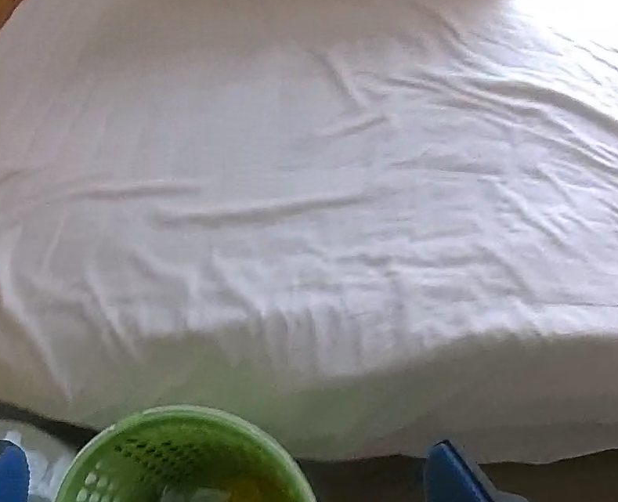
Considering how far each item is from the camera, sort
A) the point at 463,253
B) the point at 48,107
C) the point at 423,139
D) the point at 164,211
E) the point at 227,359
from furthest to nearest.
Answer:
the point at 48,107 > the point at 423,139 > the point at 164,211 > the point at 463,253 > the point at 227,359

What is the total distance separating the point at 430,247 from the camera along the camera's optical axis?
1.787 ft

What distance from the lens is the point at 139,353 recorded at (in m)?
0.493

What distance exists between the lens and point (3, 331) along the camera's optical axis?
50.9cm

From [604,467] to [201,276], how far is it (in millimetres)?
906

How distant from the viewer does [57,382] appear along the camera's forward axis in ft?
1.619

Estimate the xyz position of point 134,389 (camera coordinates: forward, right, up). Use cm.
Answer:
(49.0, -18.9, -15.1)

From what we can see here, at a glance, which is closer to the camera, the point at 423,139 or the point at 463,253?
the point at 463,253

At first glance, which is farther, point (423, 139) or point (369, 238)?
point (423, 139)

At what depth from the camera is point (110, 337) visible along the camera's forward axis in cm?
49.9

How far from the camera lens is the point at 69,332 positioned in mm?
506

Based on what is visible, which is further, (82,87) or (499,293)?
(82,87)

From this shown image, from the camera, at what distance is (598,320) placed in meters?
0.481

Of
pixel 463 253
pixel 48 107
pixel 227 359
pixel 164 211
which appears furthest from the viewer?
pixel 48 107

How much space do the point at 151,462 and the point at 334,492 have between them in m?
0.473

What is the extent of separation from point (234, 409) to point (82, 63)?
691 millimetres

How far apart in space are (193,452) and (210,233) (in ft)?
0.865

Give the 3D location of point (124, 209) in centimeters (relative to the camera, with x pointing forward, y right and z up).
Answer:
(59.1, -23.4, 5.7)

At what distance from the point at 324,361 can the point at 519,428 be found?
28.9cm

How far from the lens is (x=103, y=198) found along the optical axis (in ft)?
1.980

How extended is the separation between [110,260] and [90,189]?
0.131 m

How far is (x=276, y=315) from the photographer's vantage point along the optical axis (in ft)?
1.633

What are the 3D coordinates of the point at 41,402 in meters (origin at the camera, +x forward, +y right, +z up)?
(0.505, -0.325, -0.182)
